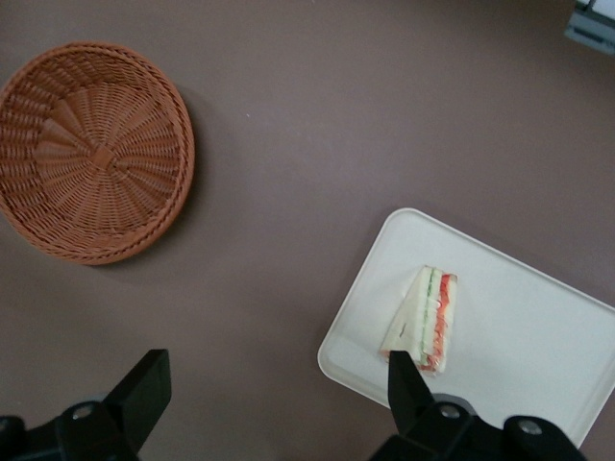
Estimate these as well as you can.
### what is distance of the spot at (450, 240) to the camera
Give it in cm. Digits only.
51.1

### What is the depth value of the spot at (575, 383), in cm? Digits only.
50.7

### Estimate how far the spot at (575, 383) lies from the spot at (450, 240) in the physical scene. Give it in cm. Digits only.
25.9

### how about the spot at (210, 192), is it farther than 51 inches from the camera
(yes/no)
No.

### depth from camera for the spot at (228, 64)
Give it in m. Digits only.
0.526

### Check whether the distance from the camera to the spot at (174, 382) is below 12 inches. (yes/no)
No.

